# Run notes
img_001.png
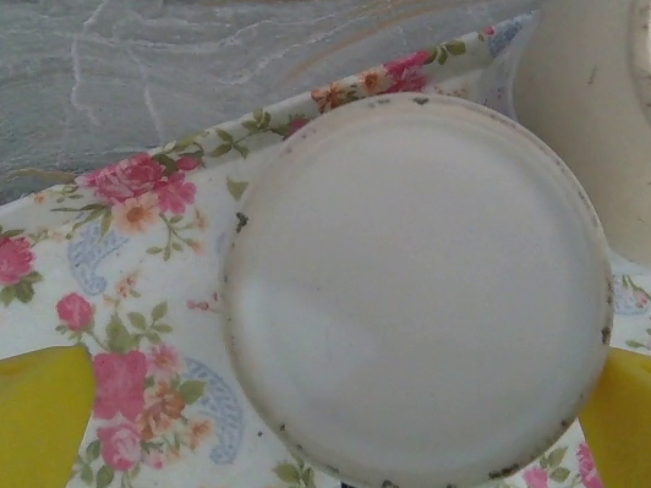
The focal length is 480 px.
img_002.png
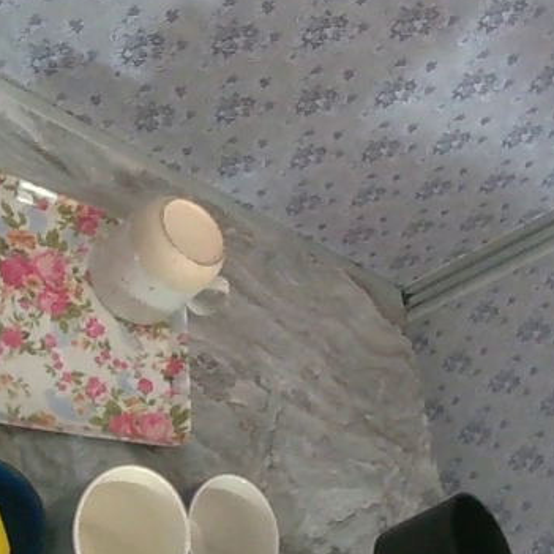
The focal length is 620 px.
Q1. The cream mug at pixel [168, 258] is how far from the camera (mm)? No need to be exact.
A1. Approx. 503mm

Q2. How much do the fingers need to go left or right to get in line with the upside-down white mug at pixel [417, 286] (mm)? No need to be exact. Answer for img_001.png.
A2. 14mm to the right

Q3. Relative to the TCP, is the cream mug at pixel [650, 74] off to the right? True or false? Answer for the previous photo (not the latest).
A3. True

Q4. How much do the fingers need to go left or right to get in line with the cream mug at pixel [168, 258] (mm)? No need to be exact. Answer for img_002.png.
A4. 118mm to the left

